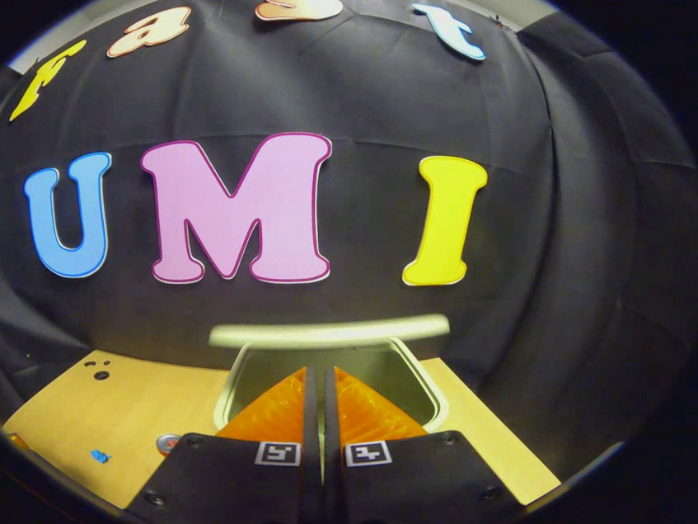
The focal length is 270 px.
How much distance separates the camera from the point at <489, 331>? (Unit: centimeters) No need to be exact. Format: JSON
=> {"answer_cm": 65}
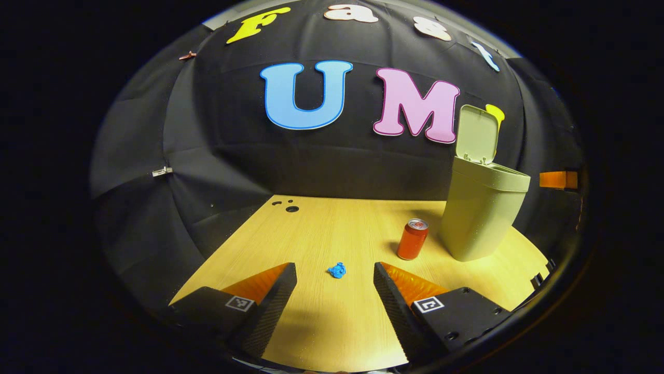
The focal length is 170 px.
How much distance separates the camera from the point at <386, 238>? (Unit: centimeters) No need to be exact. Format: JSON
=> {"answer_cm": 47}
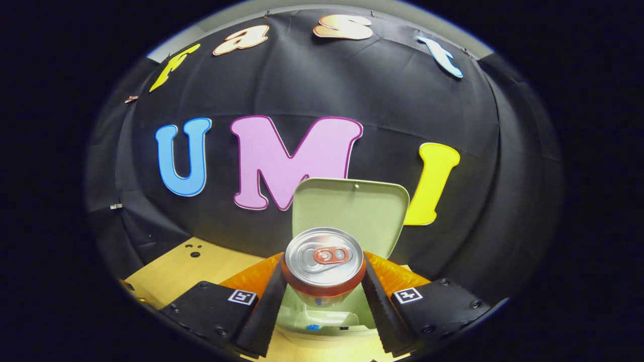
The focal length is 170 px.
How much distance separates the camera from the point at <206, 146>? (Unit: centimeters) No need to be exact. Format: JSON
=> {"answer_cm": 39}
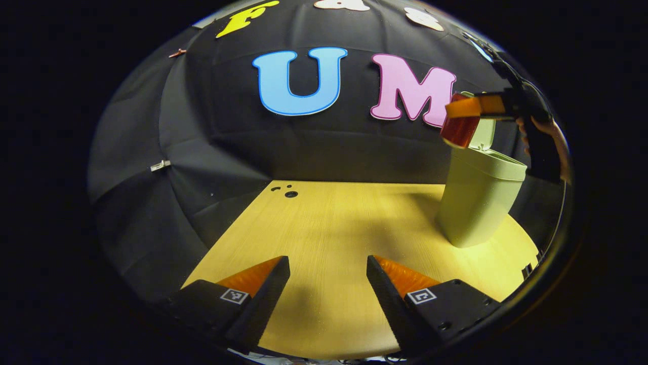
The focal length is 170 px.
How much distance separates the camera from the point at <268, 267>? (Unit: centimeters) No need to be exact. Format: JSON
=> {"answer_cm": 12}
